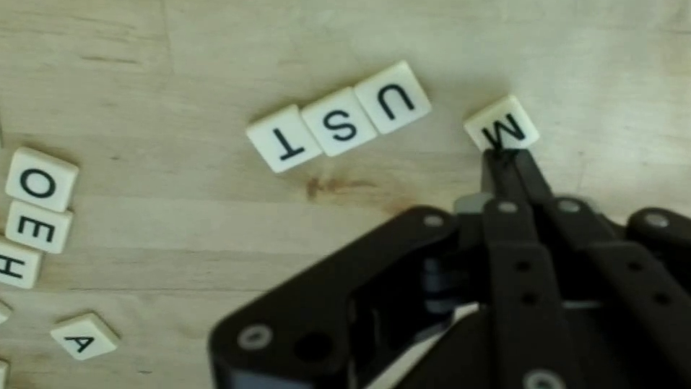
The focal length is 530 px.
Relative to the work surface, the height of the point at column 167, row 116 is 0 inches.
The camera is 6 inches above the work surface.
